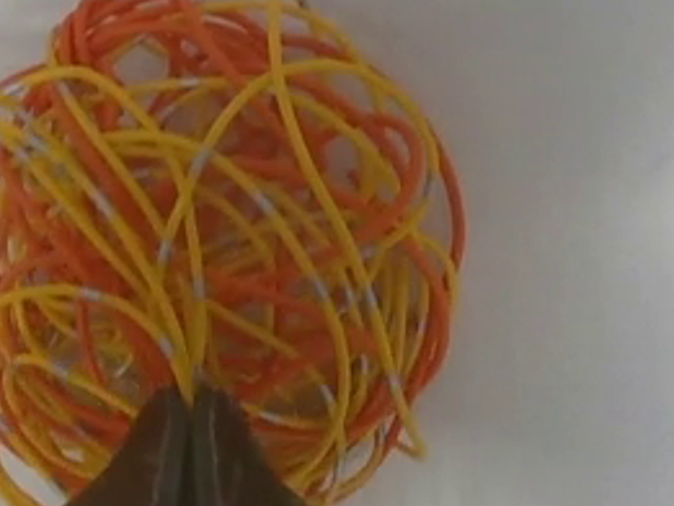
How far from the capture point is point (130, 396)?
5.90 inches

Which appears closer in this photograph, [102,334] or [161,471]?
[161,471]

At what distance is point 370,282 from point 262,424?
2.7 cm

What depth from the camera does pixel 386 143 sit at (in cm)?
15.4

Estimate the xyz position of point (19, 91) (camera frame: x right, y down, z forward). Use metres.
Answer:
(-0.054, -0.028, 0.168)

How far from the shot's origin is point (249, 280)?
145mm

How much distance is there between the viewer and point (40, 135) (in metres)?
0.147

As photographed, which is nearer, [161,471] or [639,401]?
[161,471]

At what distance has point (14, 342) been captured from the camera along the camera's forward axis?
0.151m

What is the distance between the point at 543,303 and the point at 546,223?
0.013 metres

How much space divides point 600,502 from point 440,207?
0.054m

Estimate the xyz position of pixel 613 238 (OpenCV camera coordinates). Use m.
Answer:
(0.041, -0.002, 0.160)

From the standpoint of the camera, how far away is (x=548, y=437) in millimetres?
167

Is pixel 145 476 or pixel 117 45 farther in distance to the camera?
pixel 117 45

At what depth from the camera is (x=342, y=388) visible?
147 millimetres

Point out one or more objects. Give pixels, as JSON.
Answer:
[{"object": "cables", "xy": [179, 264]}]

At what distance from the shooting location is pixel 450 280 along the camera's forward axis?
0.536 ft

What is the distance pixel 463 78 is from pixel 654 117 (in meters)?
0.028
